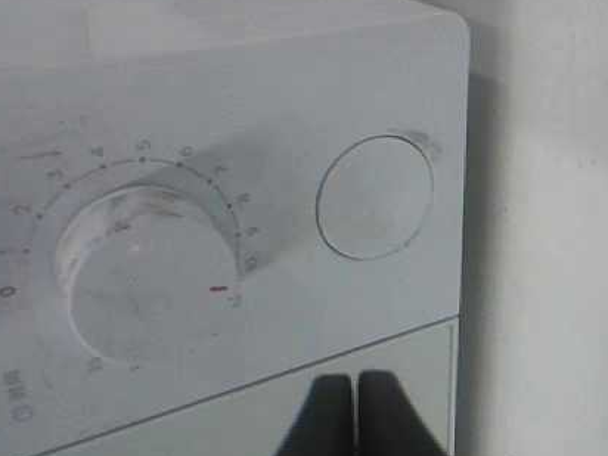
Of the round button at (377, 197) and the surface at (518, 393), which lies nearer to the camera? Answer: round button at (377, 197)
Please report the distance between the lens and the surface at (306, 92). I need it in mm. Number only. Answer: 174
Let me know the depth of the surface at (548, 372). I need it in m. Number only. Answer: 0.209
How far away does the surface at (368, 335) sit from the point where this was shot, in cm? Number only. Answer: 21.0
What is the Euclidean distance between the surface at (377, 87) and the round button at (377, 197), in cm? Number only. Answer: 2.9
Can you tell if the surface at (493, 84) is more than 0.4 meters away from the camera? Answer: no
